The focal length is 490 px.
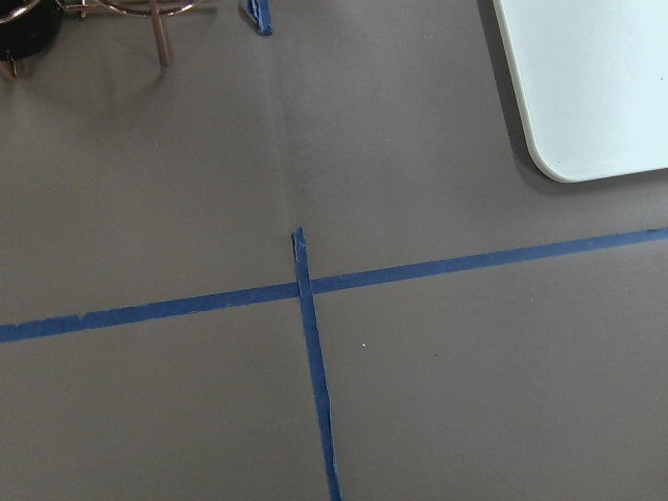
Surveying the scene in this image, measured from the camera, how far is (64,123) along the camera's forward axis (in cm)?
29.3

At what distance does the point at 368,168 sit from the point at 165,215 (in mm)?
140

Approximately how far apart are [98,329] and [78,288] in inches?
1.04

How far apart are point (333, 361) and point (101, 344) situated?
0.462 ft

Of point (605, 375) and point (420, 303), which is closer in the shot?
point (420, 303)

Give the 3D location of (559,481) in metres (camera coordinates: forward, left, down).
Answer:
(0.352, -0.164, 0.166)

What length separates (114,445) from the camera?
0.28m

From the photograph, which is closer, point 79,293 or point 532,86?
point 79,293

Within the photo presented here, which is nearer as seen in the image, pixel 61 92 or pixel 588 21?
pixel 61 92

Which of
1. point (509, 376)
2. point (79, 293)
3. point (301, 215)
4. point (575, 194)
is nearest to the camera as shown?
point (79, 293)

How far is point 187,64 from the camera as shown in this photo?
1.042 ft

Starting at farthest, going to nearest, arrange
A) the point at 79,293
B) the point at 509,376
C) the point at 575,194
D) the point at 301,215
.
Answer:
the point at 575,194 → the point at 509,376 → the point at 301,215 → the point at 79,293

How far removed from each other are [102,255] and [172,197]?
0.05 meters

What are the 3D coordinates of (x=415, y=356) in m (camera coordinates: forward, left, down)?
(0.334, -0.056, 0.071)

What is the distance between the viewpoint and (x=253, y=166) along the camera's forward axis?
1.052ft

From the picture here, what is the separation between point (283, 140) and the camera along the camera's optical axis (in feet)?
1.08

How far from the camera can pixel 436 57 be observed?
369 mm

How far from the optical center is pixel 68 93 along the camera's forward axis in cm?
29.6

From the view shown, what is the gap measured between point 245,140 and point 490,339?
0.22 metres

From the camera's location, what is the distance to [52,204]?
286 mm

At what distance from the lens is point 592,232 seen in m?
0.39

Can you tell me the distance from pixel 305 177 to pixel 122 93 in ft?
0.41

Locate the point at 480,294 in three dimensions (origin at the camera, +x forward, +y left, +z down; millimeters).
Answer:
(353, -106, 30)
